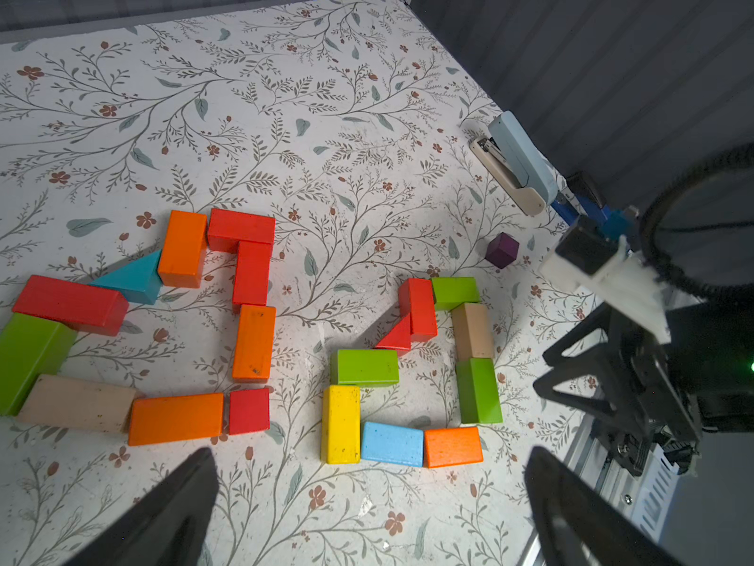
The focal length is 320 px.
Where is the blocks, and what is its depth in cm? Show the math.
Position in the image: (252, 344)
Endpoints: (237, 342), (272, 346)
Size in pixels = √((272 − 237)² + (346 − 342)²) = 35 px
Real size ≈ 2.9 cm
Depth = focal length × real size / size in pixels = 320 × 2.9 / 35 = 26.5 cm
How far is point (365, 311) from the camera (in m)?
0.35
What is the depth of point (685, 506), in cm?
38.7
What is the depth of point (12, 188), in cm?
27.9
